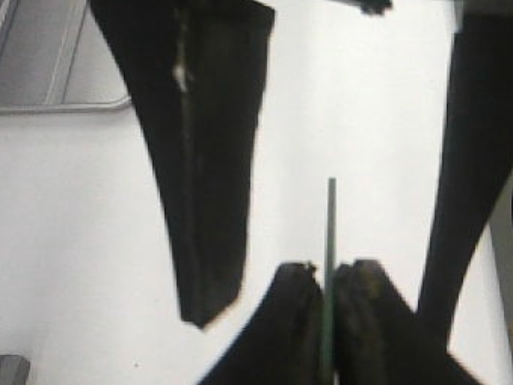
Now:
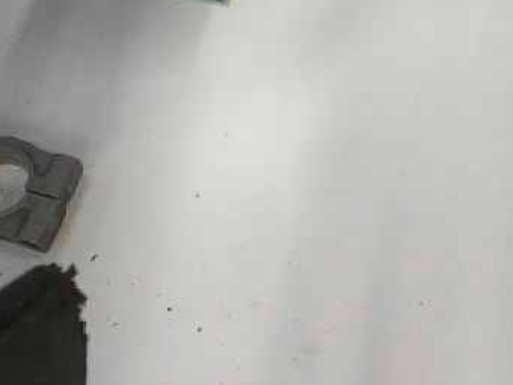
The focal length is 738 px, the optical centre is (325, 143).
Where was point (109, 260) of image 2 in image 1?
out of view
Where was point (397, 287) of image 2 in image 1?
out of view
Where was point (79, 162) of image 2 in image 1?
[24, 358]
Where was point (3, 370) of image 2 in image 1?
on the gripper
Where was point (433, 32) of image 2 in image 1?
[334, 159]
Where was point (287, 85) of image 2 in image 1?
hidden
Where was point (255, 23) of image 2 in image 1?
hidden
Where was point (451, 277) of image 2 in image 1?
out of view
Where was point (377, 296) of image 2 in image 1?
out of view
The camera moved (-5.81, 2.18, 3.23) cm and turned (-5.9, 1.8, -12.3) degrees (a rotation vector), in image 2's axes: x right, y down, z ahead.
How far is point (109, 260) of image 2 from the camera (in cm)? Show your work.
Match in image 1: out of view, so can't triangulate
Depth by eye ≈ 29.0 cm
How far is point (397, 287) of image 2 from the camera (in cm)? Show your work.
Match in image 1: out of view, so can't triangulate
Depth by eye ≈ 29.6 cm
